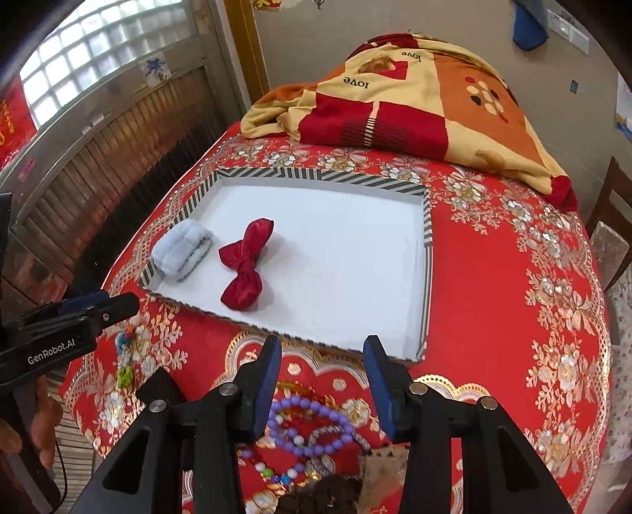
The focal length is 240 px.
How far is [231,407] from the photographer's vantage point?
70mm

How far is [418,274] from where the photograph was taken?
0.26 m

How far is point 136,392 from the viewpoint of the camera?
19.1 centimetres

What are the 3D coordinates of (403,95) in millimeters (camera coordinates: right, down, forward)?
(170, -367, 361)

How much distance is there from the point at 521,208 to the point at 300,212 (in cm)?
38.0

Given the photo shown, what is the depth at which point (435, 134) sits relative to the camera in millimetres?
335

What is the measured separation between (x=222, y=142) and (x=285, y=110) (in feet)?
0.56

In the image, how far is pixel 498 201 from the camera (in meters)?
0.31

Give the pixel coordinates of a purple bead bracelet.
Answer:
(312,428)

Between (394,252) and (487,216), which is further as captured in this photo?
(487,216)

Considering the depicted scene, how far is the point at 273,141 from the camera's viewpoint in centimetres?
44.7

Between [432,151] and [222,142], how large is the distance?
0.47 m

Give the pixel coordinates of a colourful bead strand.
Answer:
(273, 470)

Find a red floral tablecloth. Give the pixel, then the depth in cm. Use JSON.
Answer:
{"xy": [513, 317], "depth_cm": 21.9}

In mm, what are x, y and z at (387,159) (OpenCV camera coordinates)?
(121, -211, 377)

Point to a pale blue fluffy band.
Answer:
[182, 249]

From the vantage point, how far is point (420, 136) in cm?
34.1

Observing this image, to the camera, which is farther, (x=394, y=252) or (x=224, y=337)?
(x=394, y=252)

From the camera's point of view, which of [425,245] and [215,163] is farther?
[215,163]

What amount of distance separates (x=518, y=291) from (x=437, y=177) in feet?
0.73

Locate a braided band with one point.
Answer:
[335, 435]

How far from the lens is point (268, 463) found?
0.18 meters

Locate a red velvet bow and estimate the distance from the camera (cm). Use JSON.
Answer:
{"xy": [244, 265], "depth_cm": 25.9}
